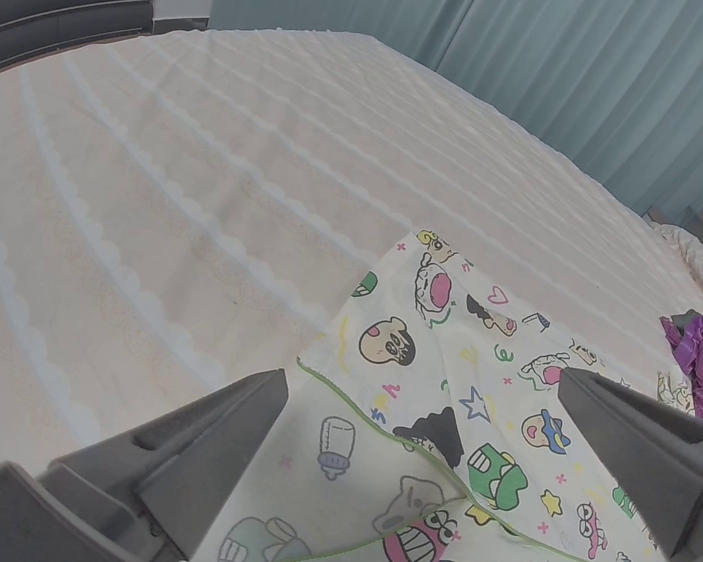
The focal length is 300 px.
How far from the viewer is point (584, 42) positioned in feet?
2.376

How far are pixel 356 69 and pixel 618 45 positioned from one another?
1151 millimetres

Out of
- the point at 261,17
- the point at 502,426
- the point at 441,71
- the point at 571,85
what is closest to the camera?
the point at 502,426

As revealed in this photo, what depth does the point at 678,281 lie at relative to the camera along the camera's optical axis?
0.545m

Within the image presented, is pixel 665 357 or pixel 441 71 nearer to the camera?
pixel 665 357

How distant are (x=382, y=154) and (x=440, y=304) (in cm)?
24.3

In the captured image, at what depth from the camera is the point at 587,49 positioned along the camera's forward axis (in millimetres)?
733

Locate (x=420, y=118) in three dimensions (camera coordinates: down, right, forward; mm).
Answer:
(-329, 129, 535)

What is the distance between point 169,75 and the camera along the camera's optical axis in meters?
0.346

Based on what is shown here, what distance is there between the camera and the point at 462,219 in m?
0.357

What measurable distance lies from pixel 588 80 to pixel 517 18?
415mm

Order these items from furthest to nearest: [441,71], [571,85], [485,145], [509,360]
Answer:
[441,71]
[571,85]
[485,145]
[509,360]

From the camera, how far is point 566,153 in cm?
105.5

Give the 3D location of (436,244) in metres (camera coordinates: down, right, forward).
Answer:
(-0.038, 0.088, 0.302)

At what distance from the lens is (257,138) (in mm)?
322

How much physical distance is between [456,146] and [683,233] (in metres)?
1.146

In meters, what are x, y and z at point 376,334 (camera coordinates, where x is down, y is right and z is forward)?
(0.040, 0.018, 0.224)

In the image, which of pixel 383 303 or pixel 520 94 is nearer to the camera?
pixel 383 303

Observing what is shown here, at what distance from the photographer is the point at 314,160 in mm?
332

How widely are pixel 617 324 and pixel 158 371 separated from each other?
1.702ft

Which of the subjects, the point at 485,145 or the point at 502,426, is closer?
the point at 502,426

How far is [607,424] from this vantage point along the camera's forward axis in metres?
0.057

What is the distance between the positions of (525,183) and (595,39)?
3.257 feet
